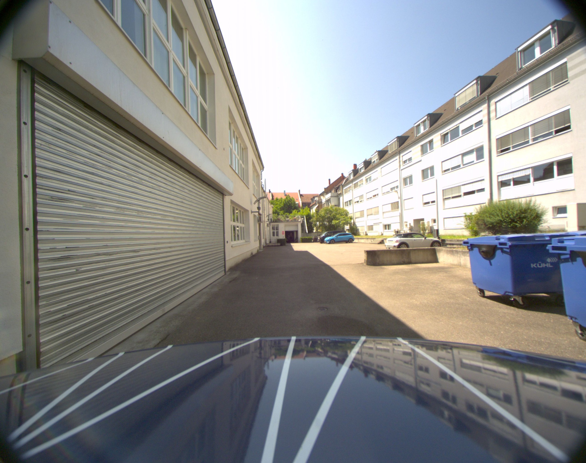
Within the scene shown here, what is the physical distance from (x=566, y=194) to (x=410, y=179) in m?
16.9

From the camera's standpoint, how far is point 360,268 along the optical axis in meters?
8.87

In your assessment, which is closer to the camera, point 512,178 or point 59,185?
point 59,185

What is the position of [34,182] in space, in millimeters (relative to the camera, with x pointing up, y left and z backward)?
(511, 2599, -2060)

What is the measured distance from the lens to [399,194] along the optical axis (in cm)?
2956

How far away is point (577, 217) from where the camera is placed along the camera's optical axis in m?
8.68

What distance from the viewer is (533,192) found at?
49.2 feet

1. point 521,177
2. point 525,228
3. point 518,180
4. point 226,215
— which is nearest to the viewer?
point 226,215

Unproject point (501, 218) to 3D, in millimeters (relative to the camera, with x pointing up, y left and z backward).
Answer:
(901, -12630, -12535)

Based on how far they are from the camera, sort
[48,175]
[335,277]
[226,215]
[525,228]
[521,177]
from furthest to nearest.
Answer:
[521,177] → [525,228] → [226,215] → [335,277] → [48,175]

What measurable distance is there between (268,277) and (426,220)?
951 inches

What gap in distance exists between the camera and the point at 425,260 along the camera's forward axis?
350 inches

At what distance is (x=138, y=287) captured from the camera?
3.46 m

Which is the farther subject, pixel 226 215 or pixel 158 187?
pixel 226 215

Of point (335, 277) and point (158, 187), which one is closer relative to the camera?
point (158, 187)

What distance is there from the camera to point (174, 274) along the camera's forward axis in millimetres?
4501

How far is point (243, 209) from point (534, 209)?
56.3ft

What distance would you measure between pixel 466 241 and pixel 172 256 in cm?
1821

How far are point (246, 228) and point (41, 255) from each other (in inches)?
467

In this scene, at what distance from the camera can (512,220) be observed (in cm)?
1217

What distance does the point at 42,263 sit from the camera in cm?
211

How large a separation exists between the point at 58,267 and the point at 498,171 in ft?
82.2

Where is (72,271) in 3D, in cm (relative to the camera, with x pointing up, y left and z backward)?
(-44, 257, -239)
